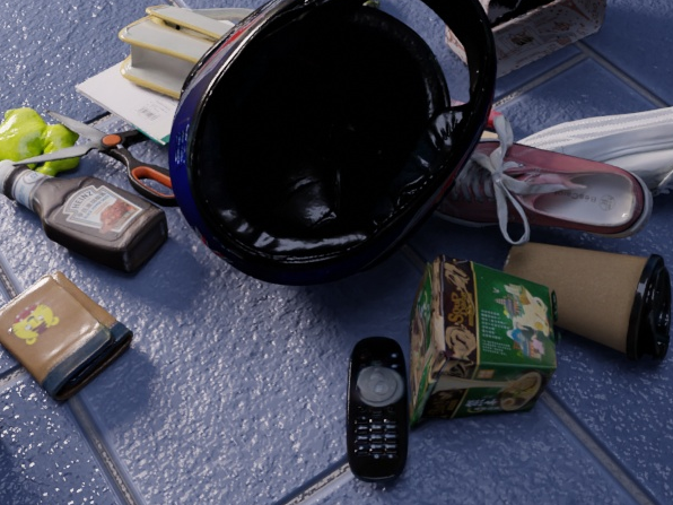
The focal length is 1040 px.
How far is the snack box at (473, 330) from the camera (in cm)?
86.8
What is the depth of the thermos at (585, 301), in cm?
90.4
